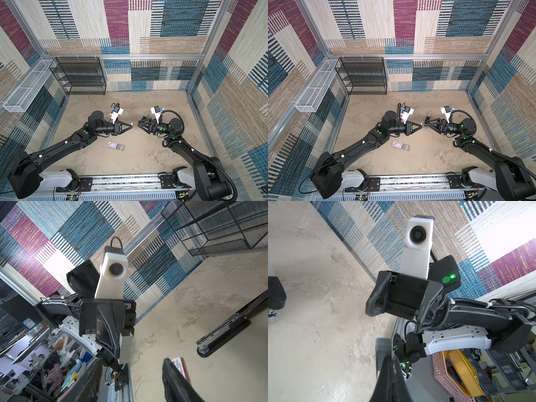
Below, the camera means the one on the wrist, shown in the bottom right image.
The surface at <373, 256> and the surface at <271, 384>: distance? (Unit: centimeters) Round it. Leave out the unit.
59
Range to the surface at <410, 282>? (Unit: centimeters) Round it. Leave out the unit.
18
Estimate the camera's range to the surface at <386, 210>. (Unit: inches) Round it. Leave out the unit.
20
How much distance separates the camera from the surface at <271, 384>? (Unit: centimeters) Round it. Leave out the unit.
18
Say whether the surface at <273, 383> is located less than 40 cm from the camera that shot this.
Yes
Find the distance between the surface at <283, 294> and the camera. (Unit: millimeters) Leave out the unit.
200
